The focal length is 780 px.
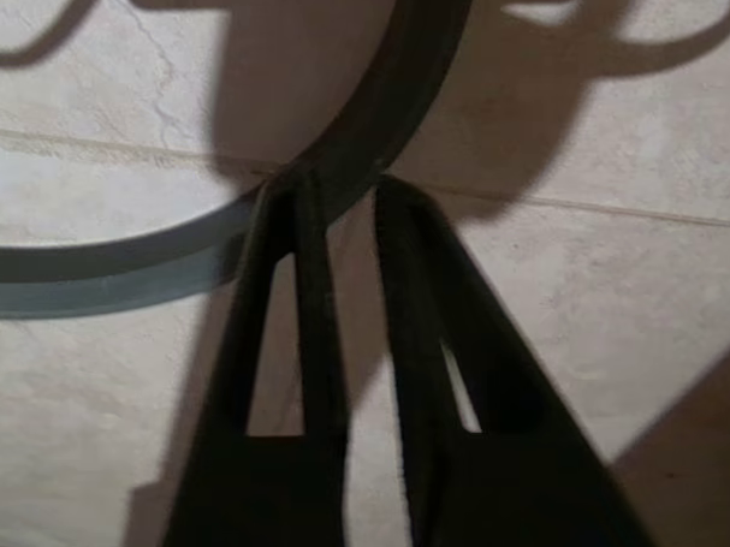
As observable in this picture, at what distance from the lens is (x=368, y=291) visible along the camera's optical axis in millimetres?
269

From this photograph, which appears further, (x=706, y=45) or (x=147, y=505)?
(x=147, y=505)

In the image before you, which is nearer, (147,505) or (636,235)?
(636,235)

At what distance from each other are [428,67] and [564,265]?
0.102m

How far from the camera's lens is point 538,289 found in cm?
27.9

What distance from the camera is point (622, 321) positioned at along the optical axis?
0.300 meters

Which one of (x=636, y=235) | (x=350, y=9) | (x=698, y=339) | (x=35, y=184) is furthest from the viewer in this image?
(x=698, y=339)

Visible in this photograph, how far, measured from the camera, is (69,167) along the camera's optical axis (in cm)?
21.8

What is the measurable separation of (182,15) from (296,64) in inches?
1.27

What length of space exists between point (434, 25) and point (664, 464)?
0.892ft

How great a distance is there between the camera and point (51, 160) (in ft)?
0.710

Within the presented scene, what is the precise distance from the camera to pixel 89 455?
13.57 inches

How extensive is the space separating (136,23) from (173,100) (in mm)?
25

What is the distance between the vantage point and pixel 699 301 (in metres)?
0.294

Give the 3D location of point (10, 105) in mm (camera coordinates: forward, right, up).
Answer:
(200, -97, 46)

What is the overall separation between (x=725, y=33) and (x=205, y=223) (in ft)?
0.510

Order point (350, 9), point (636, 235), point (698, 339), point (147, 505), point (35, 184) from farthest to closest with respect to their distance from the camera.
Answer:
1. point (147, 505)
2. point (698, 339)
3. point (636, 235)
4. point (35, 184)
5. point (350, 9)

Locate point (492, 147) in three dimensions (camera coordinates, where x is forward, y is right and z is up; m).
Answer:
(0.227, 0.036, 0.037)

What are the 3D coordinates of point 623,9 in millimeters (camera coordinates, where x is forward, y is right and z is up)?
(197, 65, 67)

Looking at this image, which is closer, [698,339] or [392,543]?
[698,339]

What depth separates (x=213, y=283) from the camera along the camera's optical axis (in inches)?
9.75

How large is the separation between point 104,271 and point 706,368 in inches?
9.48

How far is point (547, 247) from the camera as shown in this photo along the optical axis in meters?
0.264
